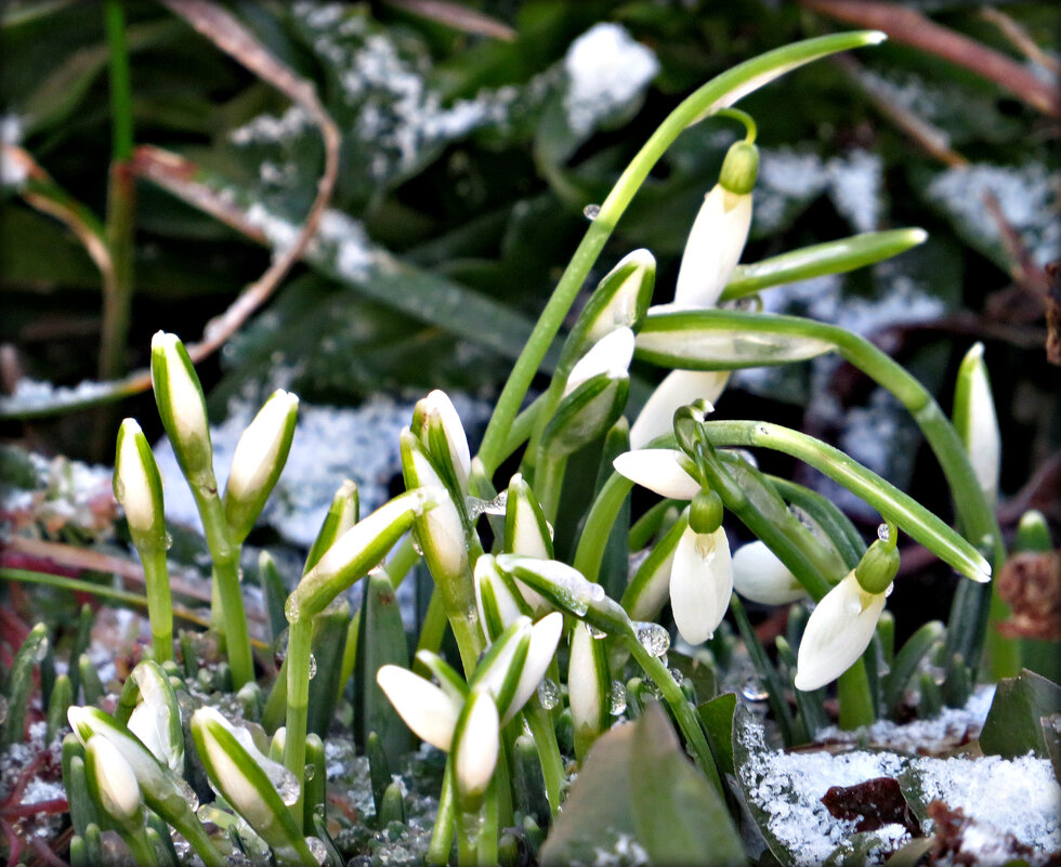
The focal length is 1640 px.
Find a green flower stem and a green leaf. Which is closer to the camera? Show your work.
Green flower stem: pixel (615, 210), depth ≈ 25.6 cm
Green leaf: pixel (676, 801), depth ≈ 20.4 cm
Comparison: 20.4 < 25.6
Answer: green leaf
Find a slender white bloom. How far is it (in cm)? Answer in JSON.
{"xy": [979, 420], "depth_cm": 28.7}
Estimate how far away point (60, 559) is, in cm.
32.5
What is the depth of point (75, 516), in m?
0.330
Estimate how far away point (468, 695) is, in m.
0.215
